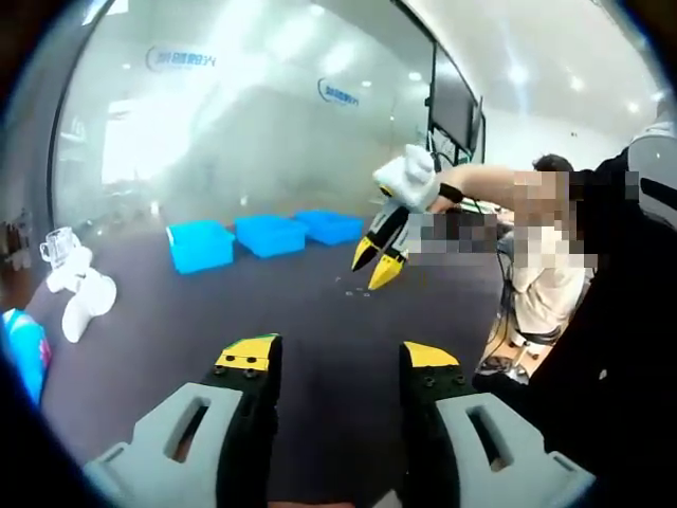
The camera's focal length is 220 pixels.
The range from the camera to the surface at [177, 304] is 23.0 centimetres.
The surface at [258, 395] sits 6.0 centimetres from the camera.
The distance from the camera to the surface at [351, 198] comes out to 102.5 centimetres.
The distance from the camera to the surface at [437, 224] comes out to 30.9 centimetres.
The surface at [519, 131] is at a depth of 198.1 centimetres.
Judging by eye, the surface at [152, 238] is 44.1 centimetres from the camera.
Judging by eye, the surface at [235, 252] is 43.8 centimetres from the camera.
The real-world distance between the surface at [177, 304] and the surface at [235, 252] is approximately 21.8 centimetres.
